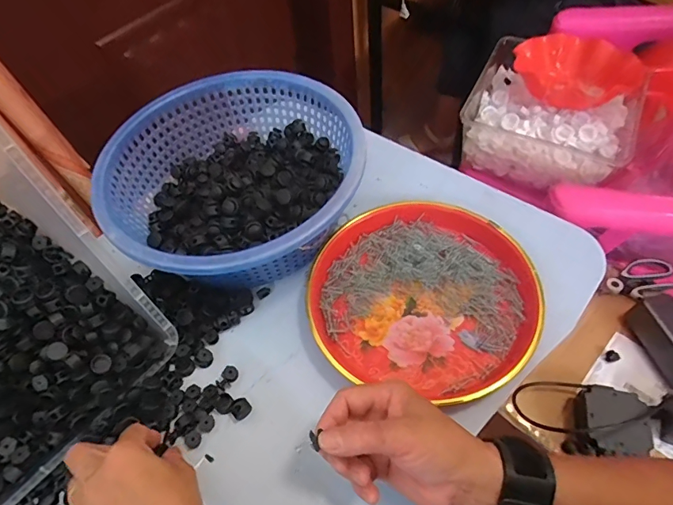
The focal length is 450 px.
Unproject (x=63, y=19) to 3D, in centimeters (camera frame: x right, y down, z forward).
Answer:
(-61.3, -52.4, 101.3)

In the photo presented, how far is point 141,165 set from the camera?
0.527 meters

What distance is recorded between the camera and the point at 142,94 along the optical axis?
1.166 metres

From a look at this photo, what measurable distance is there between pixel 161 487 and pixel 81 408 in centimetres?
14.2

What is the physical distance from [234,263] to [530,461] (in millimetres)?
271

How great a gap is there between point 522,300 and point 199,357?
31.8 centimetres

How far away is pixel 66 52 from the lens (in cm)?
105.3

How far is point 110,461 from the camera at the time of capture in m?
0.309

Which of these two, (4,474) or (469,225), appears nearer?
(4,474)

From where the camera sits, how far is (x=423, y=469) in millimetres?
296

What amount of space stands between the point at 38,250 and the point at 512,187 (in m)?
0.889

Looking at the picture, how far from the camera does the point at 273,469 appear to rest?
38.3 centimetres

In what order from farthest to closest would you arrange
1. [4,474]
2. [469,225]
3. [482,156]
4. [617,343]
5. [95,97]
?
[95,97], [482,156], [617,343], [469,225], [4,474]

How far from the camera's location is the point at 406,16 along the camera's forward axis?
1.290 m

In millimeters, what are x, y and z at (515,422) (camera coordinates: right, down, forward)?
(245, 233, 620)

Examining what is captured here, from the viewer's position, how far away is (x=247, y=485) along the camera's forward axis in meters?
0.377

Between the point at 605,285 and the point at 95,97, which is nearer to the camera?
the point at 605,285

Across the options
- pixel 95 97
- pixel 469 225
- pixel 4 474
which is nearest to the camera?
pixel 4 474

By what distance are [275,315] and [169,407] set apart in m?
0.131

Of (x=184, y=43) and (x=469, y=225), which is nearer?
(x=469, y=225)

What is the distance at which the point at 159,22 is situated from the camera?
1.110 meters

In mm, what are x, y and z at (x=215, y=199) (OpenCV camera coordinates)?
(-129, -56, 482)

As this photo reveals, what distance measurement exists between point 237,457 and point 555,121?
0.877m
